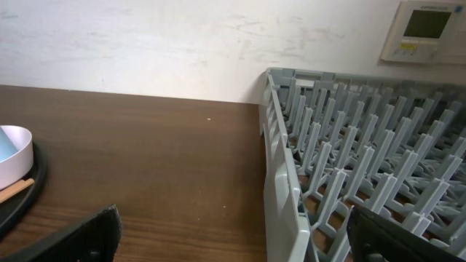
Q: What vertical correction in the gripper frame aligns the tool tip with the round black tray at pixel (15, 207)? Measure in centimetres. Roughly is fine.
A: It's 14 centimetres down.
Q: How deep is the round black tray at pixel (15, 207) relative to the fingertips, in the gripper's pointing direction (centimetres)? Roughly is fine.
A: Around 15 centimetres forward.
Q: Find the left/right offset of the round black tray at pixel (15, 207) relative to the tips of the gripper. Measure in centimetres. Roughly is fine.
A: About 27 centimetres left.
